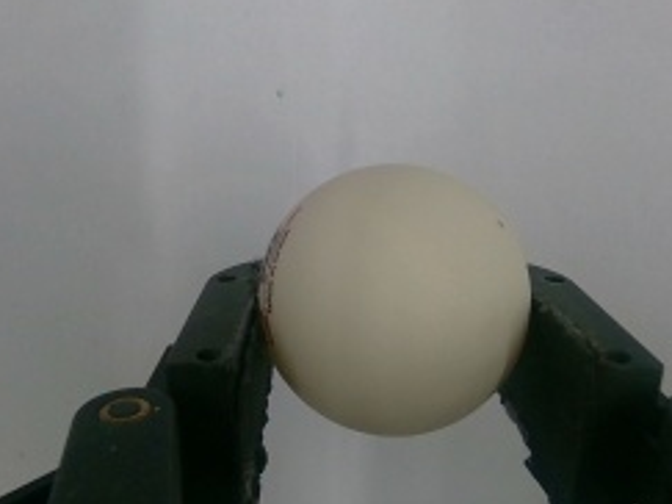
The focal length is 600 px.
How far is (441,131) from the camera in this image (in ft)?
0.532

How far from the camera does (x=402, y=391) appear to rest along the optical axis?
0.233 ft

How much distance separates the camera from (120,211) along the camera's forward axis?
0.536ft

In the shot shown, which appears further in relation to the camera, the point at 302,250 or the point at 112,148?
the point at 112,148

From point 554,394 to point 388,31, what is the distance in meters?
0.114

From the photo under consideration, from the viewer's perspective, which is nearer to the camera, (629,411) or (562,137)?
(629,411)

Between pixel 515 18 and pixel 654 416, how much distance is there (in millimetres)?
124

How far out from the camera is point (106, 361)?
0.171 meters

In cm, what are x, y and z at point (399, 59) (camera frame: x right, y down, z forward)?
(1.7, -5.0, 15.9)

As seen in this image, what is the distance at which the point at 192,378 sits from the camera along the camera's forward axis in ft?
0.215

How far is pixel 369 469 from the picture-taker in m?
0.178

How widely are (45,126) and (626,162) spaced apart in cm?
15.7

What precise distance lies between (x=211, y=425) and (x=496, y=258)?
0.128 feet

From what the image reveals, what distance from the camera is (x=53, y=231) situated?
164 mm

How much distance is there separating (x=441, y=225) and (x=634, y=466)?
34mm

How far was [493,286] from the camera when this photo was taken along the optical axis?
7.3cm

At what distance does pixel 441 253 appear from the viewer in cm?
7.1

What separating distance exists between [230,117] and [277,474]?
0.343ft

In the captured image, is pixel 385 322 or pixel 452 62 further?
pixel 452 62

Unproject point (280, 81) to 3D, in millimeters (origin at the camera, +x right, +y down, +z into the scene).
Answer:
(-15, -44, 159)

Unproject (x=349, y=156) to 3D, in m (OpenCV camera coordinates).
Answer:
(0.004, -0.026, 0.163)
